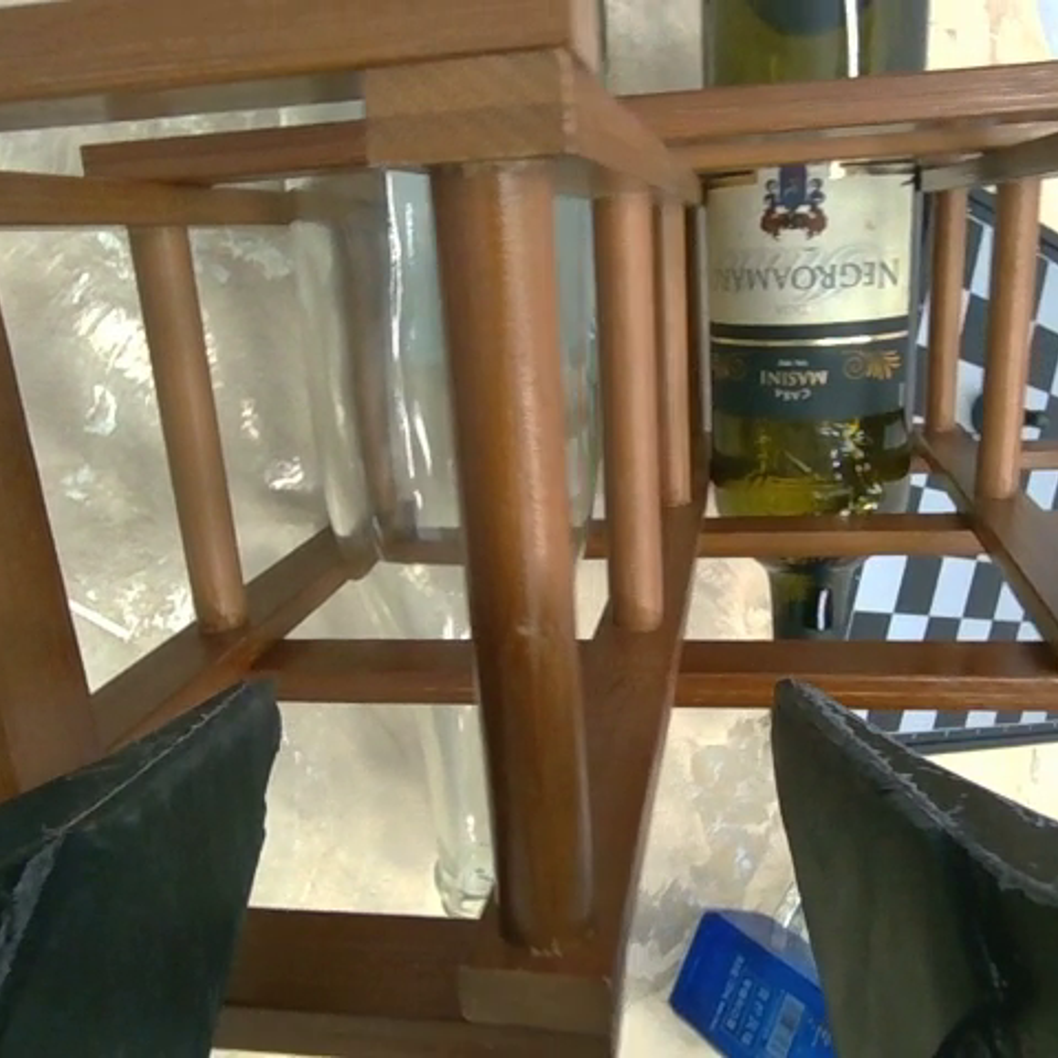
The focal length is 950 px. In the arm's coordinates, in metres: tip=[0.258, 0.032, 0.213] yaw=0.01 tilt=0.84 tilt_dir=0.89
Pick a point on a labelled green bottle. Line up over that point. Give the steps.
Labelled green bottle: pixel (812, 331)
Spot straight below the gripper: (177, 493)
Gap right in the image ~ 0.179 m
Gap up in the image ~ 0.055 m
Image right, in the arm's axes = (cos(yaw), sin(yaw)) = (cos(0.01), sin(0.01)) = (1.000, 0.010)
Image up, in the arm's axes = (-sin(yaw), cos(yaw)) = (-0.010, 1.000)
Move = gap right * image right + gap up * image up = 0.179 * (1.000, 0.010) + 0.055 * (-0.010, 1.000) = (0.178, 0.057) m
New position = tip + move = (0.258, 0.032) + (0.178, 0.057) = (0.436, 0.089) m
Distance to move = sqrt(0.178**2 + 0.057**2) = 0.187 m
Lined up to begin with (within 0.02 m)? 0.187 >= 0.02, so no
